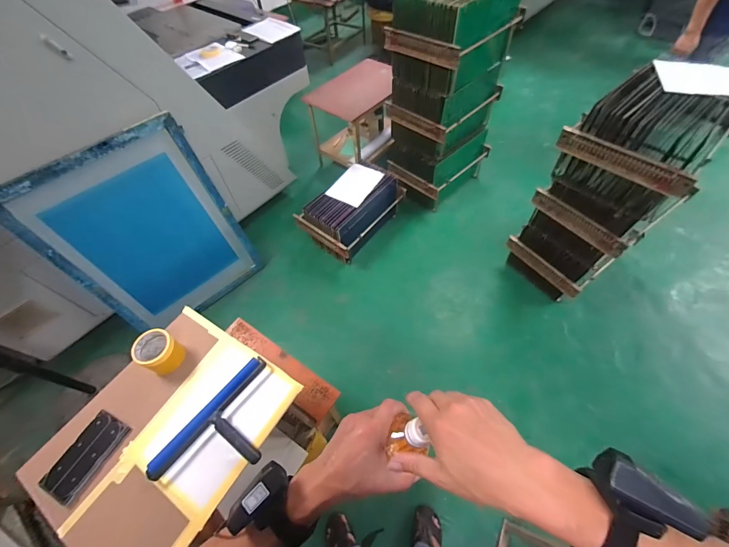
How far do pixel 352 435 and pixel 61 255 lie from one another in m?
1.503

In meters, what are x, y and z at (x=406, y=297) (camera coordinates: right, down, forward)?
(0.253, 0.143, 1.889)

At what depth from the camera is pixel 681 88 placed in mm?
1118

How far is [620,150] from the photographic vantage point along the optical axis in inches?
41.98

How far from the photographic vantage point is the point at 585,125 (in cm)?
110.8

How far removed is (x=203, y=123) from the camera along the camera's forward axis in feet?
5.188

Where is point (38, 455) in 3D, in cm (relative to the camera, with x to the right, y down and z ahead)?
(-73.0, 40.8, 70.6)

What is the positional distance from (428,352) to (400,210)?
36.57 inches

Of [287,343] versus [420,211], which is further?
[420,211]

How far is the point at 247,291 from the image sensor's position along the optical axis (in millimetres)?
1853

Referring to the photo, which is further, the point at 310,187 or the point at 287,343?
the point at 310,187

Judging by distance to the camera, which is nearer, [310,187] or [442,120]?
[442,120]

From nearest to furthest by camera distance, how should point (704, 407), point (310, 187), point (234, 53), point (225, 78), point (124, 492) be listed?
point (124, 492) < point (704, 407) < point (225, 78) < point (234, 53) < point (310, 187)

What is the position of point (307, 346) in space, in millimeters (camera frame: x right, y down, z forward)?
(-331, 423, 1831)

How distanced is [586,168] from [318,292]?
1.432 meters

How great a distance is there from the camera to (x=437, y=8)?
4.316 feet

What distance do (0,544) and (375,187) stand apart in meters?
2.098

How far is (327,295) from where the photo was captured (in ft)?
6.331

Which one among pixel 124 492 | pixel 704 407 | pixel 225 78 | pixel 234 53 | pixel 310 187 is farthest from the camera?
pixel 310 187

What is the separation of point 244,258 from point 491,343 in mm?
1472

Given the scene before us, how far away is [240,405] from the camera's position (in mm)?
757

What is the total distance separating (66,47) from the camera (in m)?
1.147

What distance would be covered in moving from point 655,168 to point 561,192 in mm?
334
